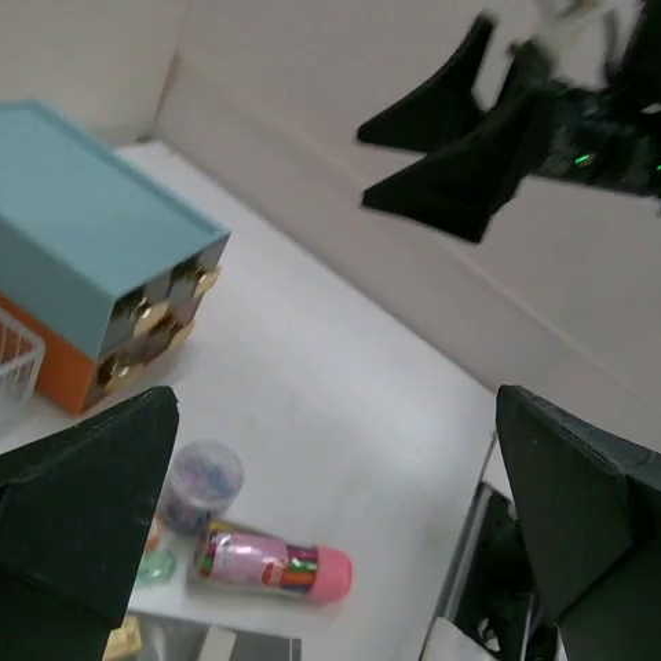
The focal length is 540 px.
Would the gripper have to move left or right to meet the small round jar located at (201, 482)? Tell me briefly.
Left, that's it.
The teal drawer box located at (62, 222) sits on which side of the fingers, left or right? Tell me briefly.
Left, as far as I can tell.
Determine the axial distance between the fingertips and the small round jar located at (201, 482). (Unit: metres) Tell me briefly.
Estimated 0.103 m.
